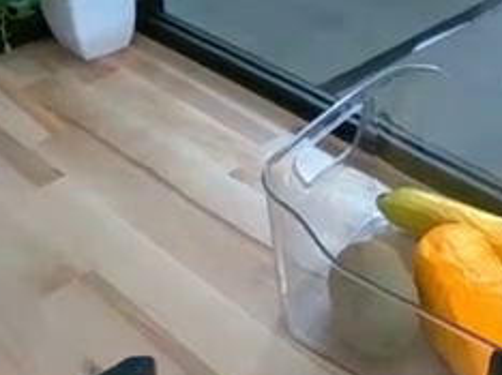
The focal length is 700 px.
(1) Which direction of camera yaw, left or right, would take the fruit at pixel (372, 320) farther from the middle of the image?
Solution: left
(2) Of the two upright gridlines in a rule-of-thirds overlay, which one, right or left, is closer to the fruit at pixel (372, 320)?
Solution: right
